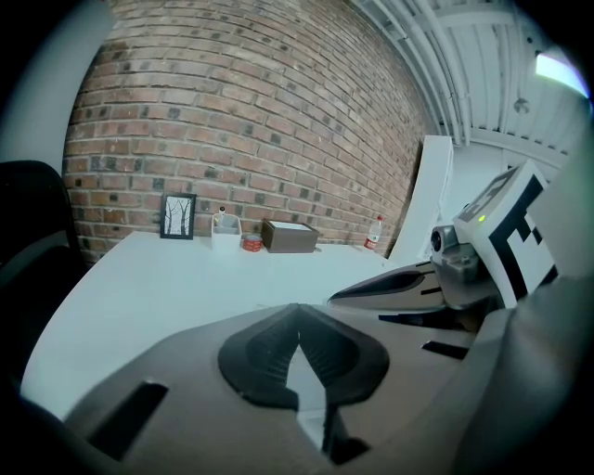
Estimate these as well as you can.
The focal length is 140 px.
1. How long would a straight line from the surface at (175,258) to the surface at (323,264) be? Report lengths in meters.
0.468 meters
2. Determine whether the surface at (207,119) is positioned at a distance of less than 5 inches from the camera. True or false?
false
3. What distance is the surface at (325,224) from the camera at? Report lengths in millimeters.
730 millimeters
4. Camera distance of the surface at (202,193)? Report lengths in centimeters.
41.2 centimeters
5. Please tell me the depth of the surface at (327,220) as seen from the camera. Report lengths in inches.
28.6 inches
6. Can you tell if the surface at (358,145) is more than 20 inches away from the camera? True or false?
true
